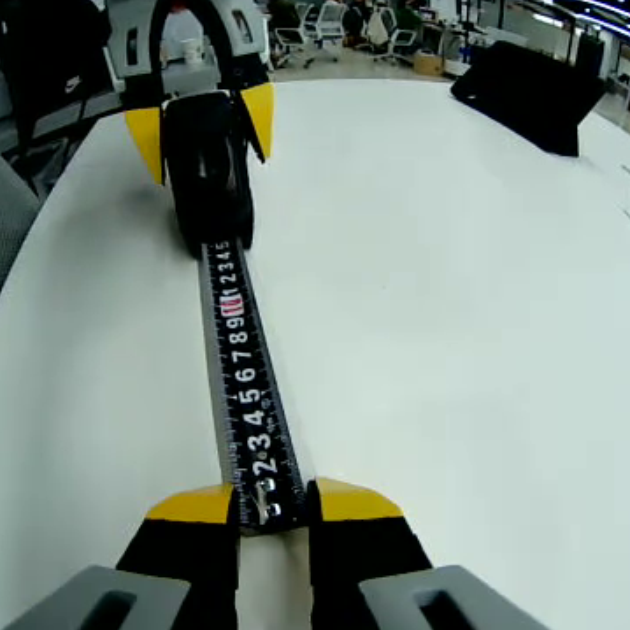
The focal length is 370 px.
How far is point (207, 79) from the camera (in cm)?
88.5
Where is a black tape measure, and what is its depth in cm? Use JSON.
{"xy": [262, 471], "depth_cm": 12.2}
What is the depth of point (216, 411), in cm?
15.0
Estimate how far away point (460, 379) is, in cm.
14.9
